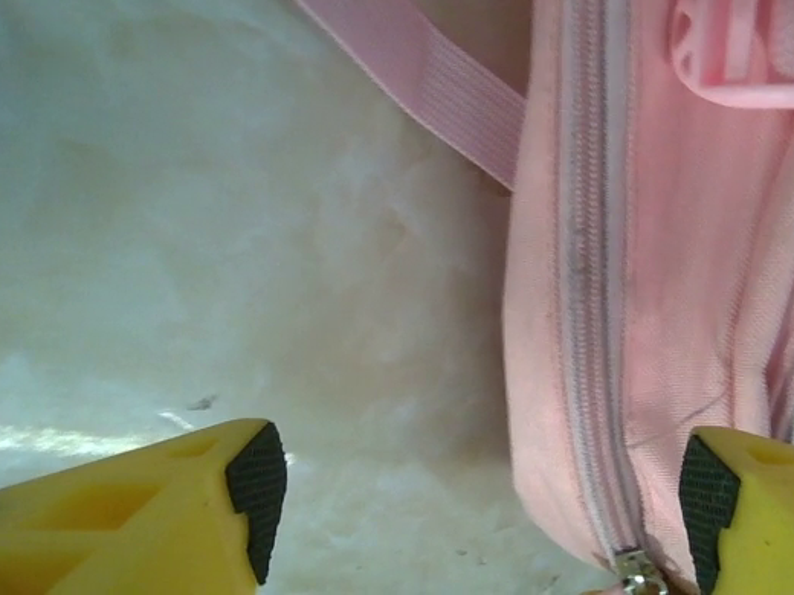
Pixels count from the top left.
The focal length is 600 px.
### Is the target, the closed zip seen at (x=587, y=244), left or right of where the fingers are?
Right.

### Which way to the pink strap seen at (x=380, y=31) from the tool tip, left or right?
Left.

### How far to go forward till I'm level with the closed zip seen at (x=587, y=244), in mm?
~56 mm.

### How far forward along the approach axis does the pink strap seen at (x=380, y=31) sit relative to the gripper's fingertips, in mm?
~107 mm.

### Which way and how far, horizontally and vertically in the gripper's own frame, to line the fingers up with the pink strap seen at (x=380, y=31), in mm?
Left by 29 mm, then up by 49 mm.

